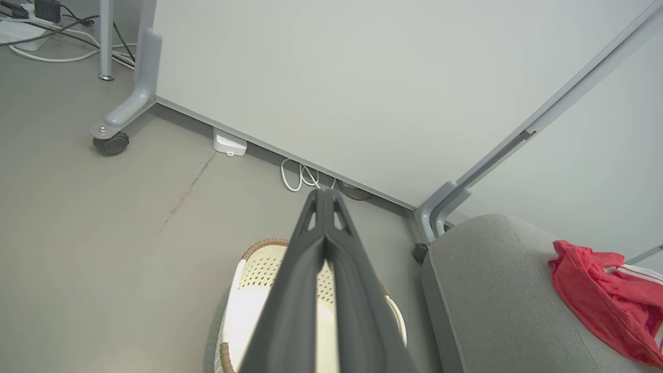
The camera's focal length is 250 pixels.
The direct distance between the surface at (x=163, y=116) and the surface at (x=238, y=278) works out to 24.2 inches.
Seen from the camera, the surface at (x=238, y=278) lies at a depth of 13.5 inches.
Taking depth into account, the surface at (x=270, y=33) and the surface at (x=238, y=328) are 24.1 inches apart.
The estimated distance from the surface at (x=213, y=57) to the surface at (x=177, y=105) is 7.1 inches.
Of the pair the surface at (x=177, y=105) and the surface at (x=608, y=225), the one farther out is the surface at (x=608, y=225).
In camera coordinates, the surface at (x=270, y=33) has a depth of 22.3 inches.
